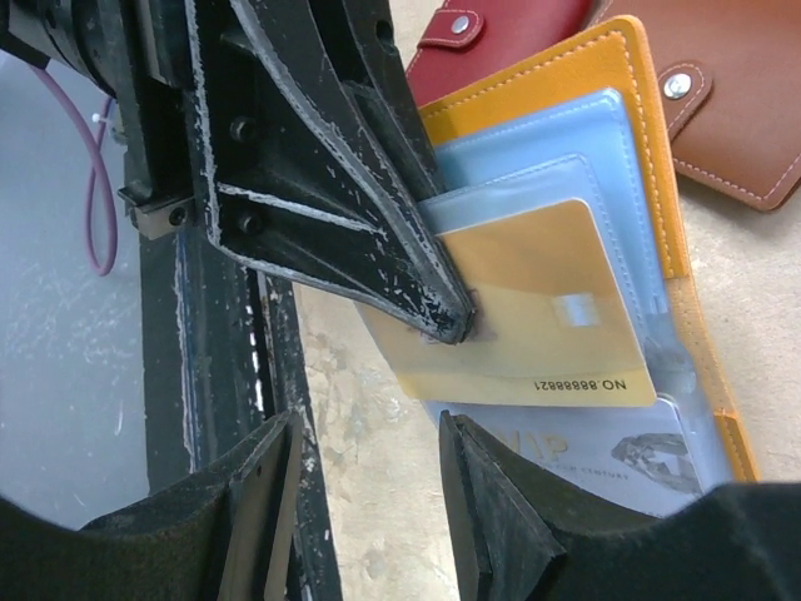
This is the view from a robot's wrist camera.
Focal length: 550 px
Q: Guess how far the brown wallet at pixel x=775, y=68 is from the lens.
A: 7.5 in
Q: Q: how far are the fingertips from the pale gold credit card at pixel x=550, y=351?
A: 2.1 in
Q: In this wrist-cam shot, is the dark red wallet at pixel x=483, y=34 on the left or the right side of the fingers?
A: Right
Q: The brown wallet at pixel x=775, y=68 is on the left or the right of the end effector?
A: Right
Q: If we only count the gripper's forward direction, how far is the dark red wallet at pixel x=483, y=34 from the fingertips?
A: 7.9 in
